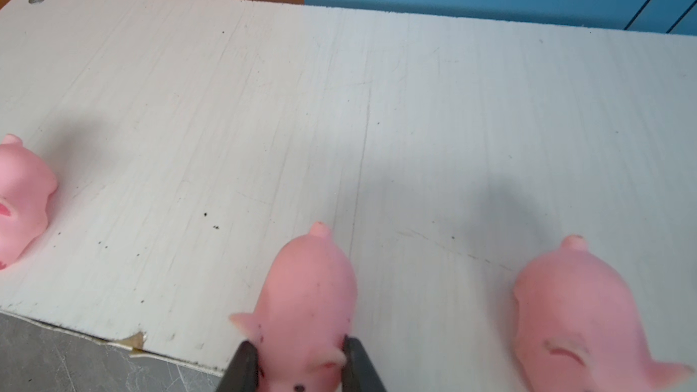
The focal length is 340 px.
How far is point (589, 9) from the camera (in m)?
0.33
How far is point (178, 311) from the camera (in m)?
0.12
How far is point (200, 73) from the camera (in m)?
0.19
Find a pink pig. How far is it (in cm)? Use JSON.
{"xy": [594, 374], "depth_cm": 8.7}
